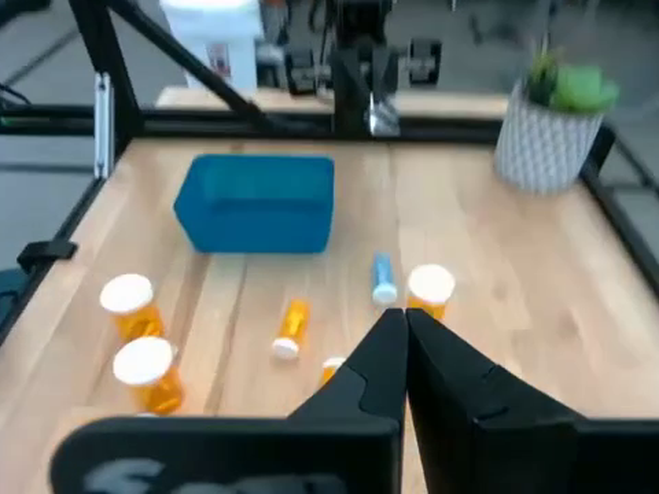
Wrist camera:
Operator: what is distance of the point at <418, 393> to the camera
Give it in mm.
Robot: 86 millimetres
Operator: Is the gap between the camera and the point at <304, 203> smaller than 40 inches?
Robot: Yep
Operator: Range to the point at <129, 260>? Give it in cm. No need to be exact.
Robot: 55 centimetres
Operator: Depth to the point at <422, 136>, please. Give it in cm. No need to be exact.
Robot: 73 centimetres
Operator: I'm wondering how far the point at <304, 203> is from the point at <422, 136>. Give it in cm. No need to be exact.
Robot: 25 centimetres
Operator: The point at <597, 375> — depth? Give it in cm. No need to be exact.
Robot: 43 centimetres
